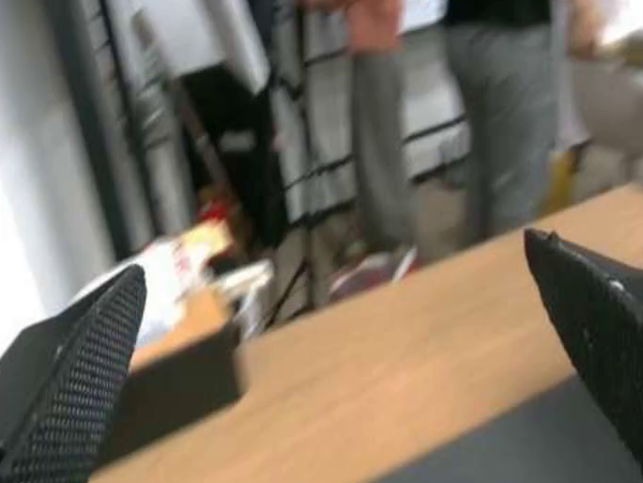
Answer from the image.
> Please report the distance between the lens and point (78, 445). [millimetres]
84
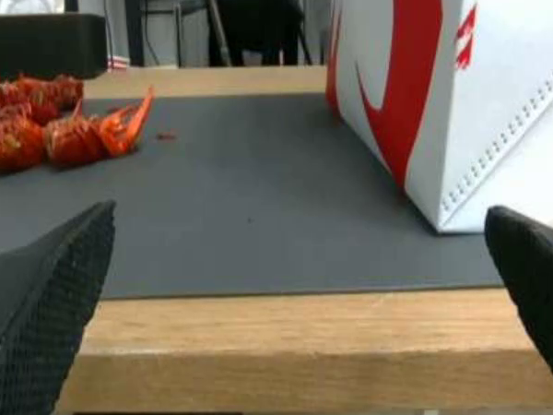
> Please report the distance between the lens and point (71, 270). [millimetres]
94
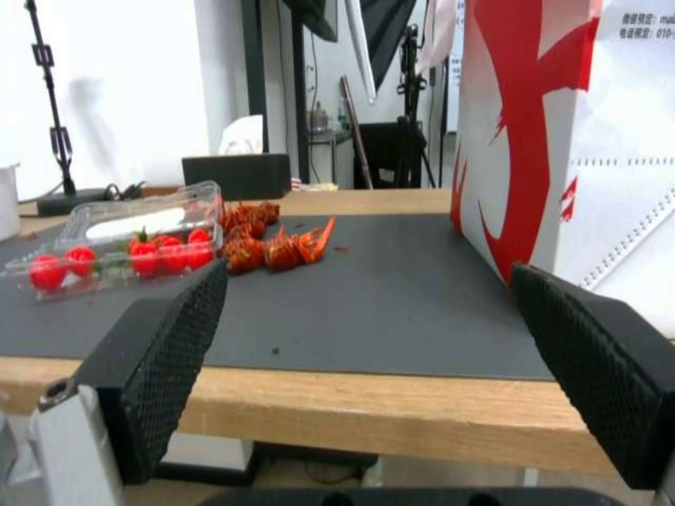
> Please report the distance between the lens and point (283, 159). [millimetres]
801
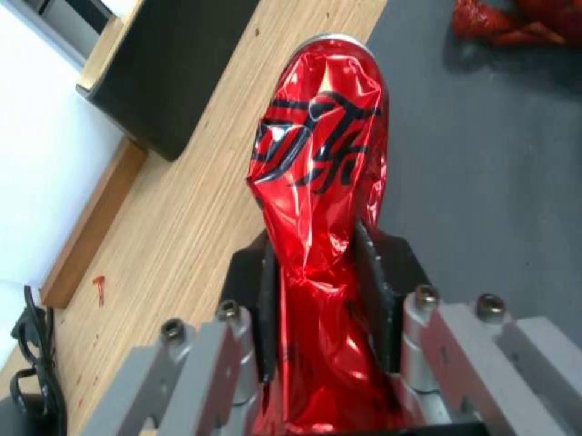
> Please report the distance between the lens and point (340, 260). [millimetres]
109
